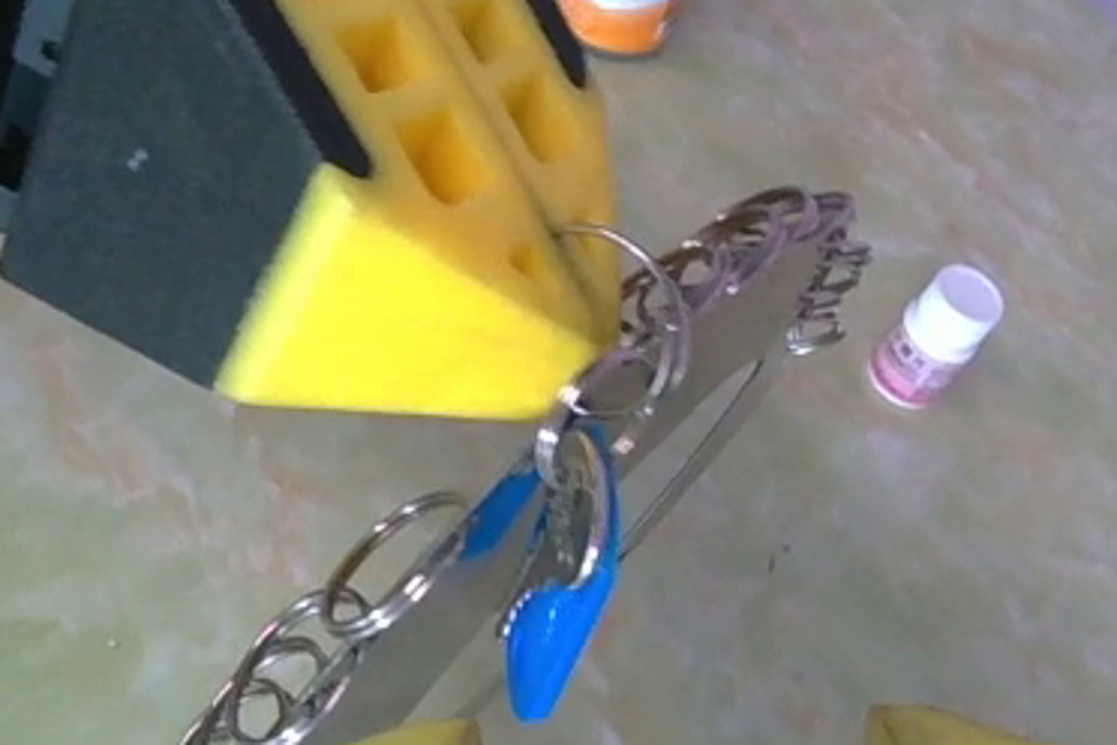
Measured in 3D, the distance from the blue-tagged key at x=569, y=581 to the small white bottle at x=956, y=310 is 27.4 centimetres.
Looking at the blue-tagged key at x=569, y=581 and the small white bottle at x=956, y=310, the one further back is the small white bottle.
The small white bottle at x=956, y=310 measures 2.6 centimetres across.
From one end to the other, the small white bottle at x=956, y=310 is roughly 5.7 centimetres.
